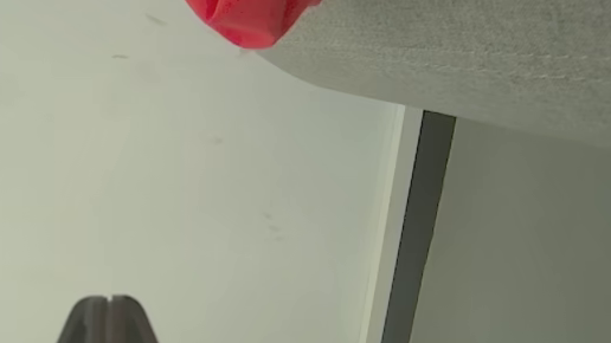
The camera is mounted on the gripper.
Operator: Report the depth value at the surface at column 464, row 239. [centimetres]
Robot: approx. 71.7 centimeters
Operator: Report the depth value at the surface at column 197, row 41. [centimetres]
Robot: approx. 58.4 centimeters
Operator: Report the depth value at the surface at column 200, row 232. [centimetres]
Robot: approx. 63.0 centimeters
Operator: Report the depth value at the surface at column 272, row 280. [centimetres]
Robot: approx. 67.7 centimeters
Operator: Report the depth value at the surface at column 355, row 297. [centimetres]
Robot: approx. 72.4 centimeters
